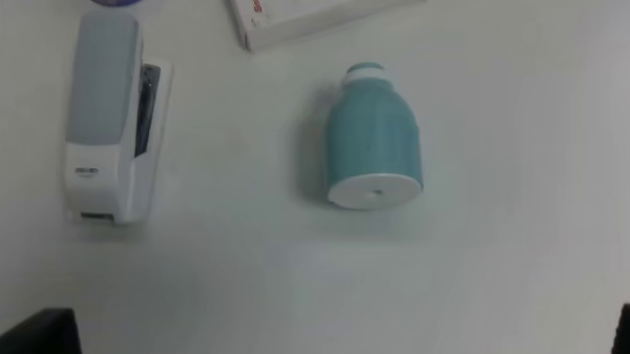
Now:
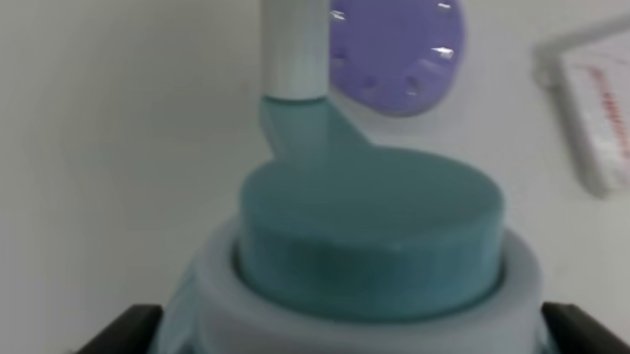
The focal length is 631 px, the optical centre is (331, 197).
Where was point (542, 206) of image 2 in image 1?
[215, 61]
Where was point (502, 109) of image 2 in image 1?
[191, 3]
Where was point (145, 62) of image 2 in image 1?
out of view
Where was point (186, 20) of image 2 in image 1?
out of view
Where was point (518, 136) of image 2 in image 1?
[201, 18]
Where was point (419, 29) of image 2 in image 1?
out of view
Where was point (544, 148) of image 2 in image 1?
[218, 26]
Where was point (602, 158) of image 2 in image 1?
[242, 12]
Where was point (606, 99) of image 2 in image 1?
out of view
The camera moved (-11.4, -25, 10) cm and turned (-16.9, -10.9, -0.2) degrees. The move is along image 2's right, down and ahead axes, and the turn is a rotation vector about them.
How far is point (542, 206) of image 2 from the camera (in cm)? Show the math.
In image 1: (215, 61)
Lens distortion: small
Without the rotation = (215, 61) rotated by (16.9, 10.9, 0.2) degrees = (332, -150)
Shift in y = -150 - 206 = -356 px
Pixels from centre = -150 - 197 = -347 px
Depth = (focal length * move down - pixels from centre * move ahead) / shift = (631 * (-25) - (-347) * 10) / (-356) = (-15775 - (-3470)) / (-356) = -12305 / (-356) = 34.6 cm
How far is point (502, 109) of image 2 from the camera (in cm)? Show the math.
In image 1: (191, 3)
Lens distortion: small
Without the rotation = (191, 3) rotated by (16.9, 10.9, 0.2) degrees = (304, -220)
Shift in y = -220 - 109 = -329 px
Pixels from centre = -220 - 197 = -417 px
Depth = (focal length * move down - pixels from centre * move ahead) / shift = (631 * (-25) - (-417) * 10) / (-329) = (-15775 - (-4170)) / (-329) = -11605 / (-329) = 35.3 cm
